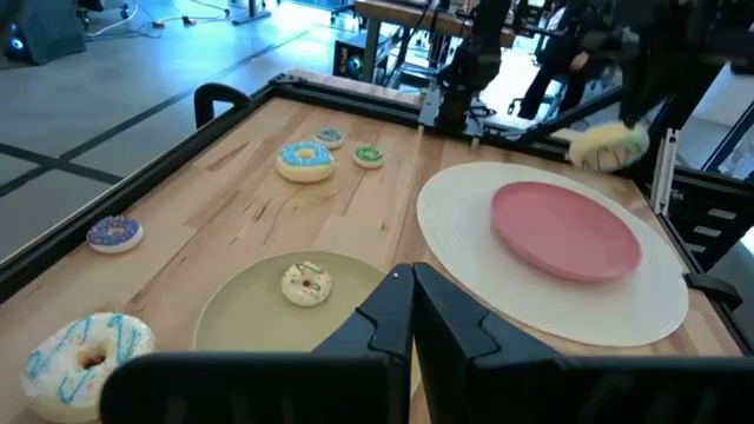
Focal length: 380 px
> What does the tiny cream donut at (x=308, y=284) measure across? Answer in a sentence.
A grasp on the tiny cream donut at (x=308, y=284) requires a jaw opening of about 0.05m.
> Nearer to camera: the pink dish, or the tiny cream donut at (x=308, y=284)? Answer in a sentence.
Of the tiny cream donut at (x=308, y=284) and the pink dish, the one nearer the lens is the tiny cream donut.
